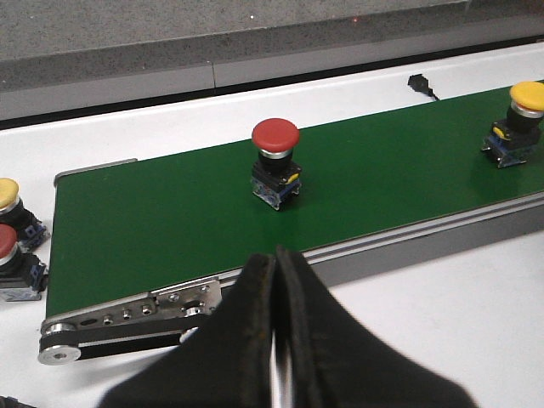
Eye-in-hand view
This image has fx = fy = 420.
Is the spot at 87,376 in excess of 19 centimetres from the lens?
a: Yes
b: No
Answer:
a
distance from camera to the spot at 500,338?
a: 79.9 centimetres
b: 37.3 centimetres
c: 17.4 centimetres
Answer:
b
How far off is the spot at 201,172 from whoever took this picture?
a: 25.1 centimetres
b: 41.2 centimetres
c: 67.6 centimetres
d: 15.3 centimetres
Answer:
b
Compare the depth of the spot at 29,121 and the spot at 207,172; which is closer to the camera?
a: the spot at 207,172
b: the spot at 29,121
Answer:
a
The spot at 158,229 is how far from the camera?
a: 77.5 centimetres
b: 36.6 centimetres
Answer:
b
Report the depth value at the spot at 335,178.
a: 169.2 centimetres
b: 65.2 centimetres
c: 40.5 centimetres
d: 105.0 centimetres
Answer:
c
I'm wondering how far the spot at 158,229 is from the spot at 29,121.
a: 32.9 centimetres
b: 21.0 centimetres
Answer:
a
